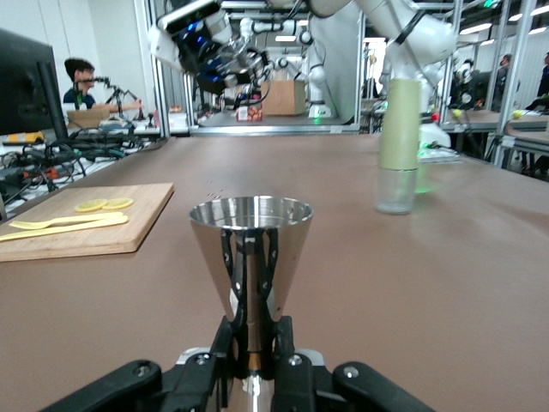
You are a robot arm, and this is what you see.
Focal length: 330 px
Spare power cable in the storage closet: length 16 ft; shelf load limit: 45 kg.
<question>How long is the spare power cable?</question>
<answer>16 ft</answer>
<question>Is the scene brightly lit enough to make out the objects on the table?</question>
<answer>Yes, it's well lit.</answer>
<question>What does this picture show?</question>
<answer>A robot gripper holds or sits right at a shiny metal jigger over a brown table, with a cutting board with yellow utensils and slices on the left, a green and clear cylinder on the right, and robot arms and people in the background.</answer>
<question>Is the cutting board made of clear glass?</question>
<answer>No, it looks wooden.</answer>
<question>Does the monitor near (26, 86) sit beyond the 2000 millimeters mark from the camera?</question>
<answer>No.</answer>
